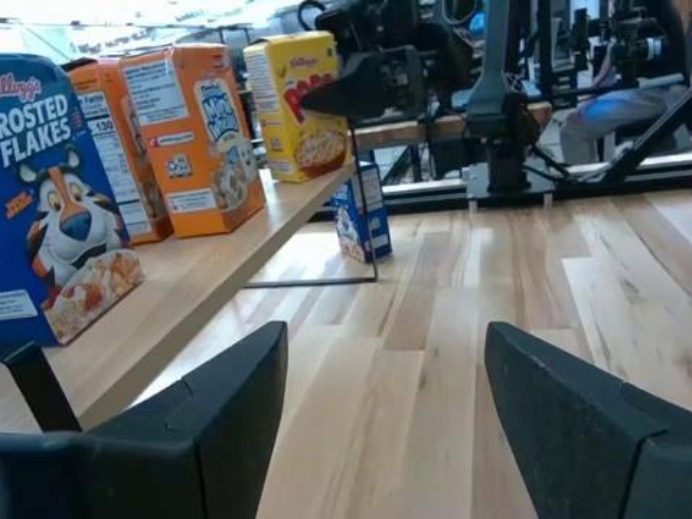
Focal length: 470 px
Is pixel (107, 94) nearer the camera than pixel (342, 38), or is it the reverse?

pixel (107, 94)

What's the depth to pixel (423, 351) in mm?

roughly 410mm

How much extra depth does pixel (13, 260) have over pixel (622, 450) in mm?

roughly 130mm

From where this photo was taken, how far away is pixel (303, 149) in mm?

roughly 430mm

